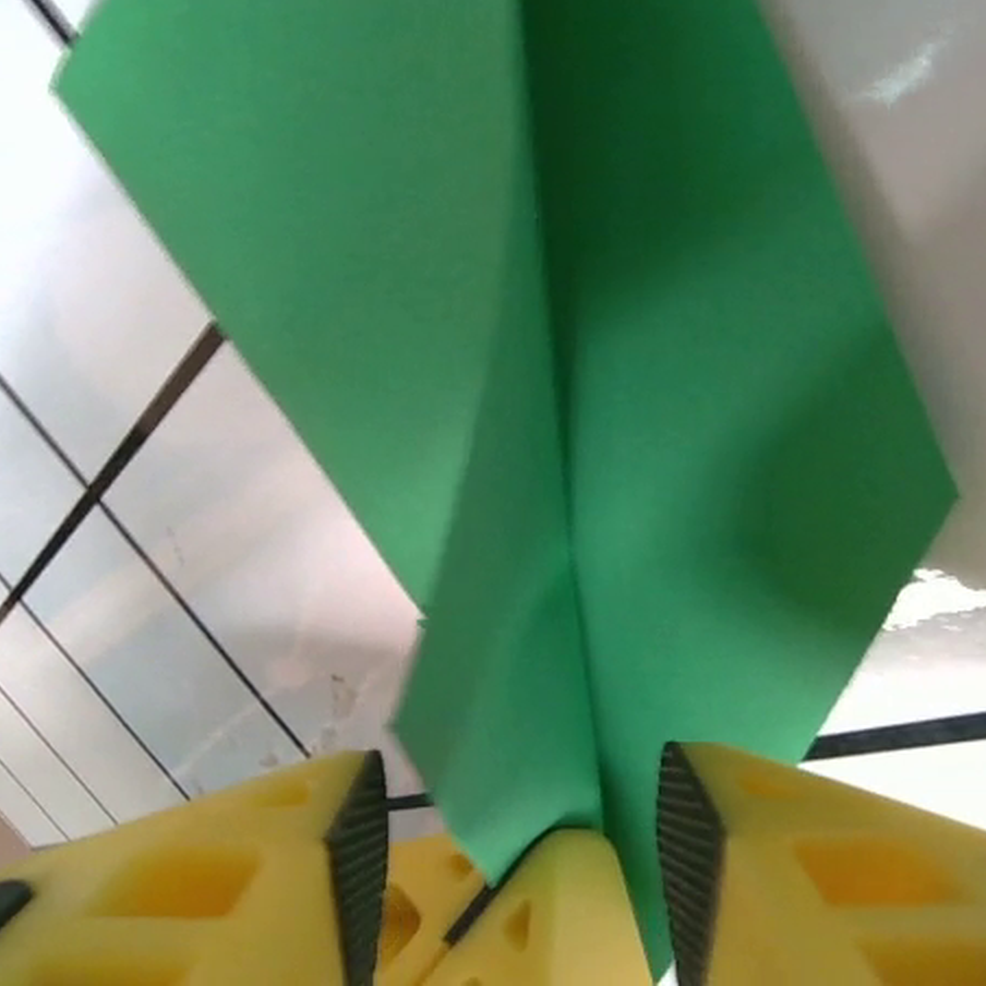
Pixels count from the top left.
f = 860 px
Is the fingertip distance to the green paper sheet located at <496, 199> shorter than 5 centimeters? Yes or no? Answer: no
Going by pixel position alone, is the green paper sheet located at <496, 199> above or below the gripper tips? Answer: above
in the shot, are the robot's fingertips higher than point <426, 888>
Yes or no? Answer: yes
